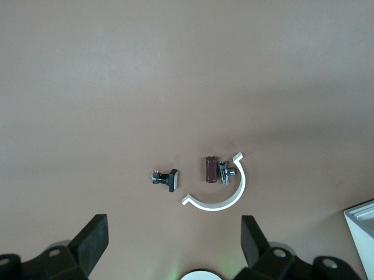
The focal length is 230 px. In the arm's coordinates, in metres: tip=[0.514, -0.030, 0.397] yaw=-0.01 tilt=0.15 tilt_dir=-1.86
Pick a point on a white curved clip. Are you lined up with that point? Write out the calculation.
White curved clip: pixel (229, 202)
Going straight down, the gripper lands at: (191, 129)
Offset right in the picture: about 0.096 m
Offset up in the picture: about -0.191 m
Picture right, in the arm's axes = (cos(yaw), sin(yaw)) = (cos(-0.01), sin(-0.01)) = (1.000, -0.010)
Picture up, in the arm's axes = (-sin(yaw), cos(yaw)) = (0.010, 1.000)
Move = offset right * picture right + offset up * picture up = 0.096 * (1.000, -0.010) + (-0.191) * (0.010, 1.000) = (0.094, -0.192) m
Goal = tip + move = (0.514, -0.030) + (0.094, -0.192) = (0.608, -0.222) m
Distance to move = sqrt(0.094^2 + (-0.192)^2) = 0.214 m
Lined up (within 0.02 m)? 0.214 >= 0.02, so no
